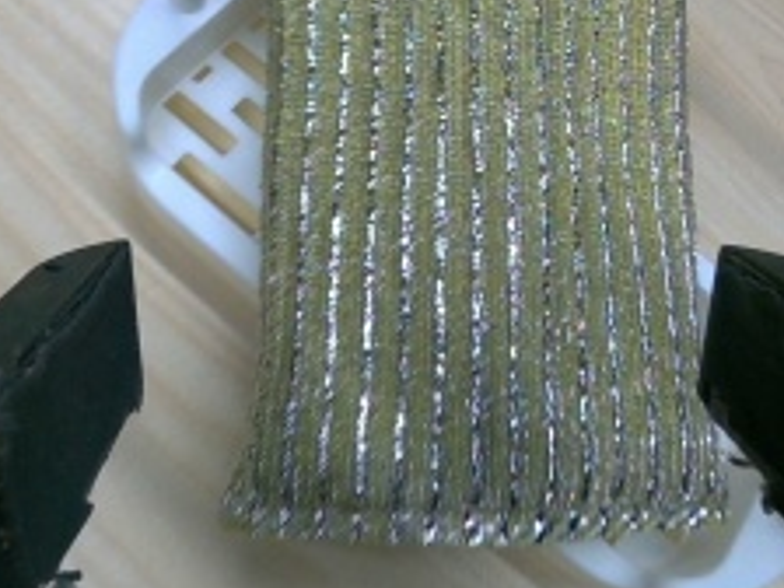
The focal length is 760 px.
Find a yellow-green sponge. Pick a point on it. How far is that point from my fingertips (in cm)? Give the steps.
Where the fingertips would meet: pixel (411, 296), depth: about 11.2 cm
Yellow-green sponge: pixel (477, 215), depth: about 14.2 cm
Ahead = object depth - fingertip depth = 14.2 - 11.2 = 3.0 cm
Right of the fingertips: about 1.5 cm
Down from the fingertips: about -1.3 cm
Total distance = sqrt(ahead^2 + right^2 + down^2) = sqrt(3.0^2 + 1.5^2 + (-1.3)^2) = 3.6 cm
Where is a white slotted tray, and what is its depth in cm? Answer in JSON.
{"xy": [197, 117], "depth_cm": 16.5}
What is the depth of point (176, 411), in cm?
15.7
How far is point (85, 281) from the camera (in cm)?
8.5
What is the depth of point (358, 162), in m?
0.143
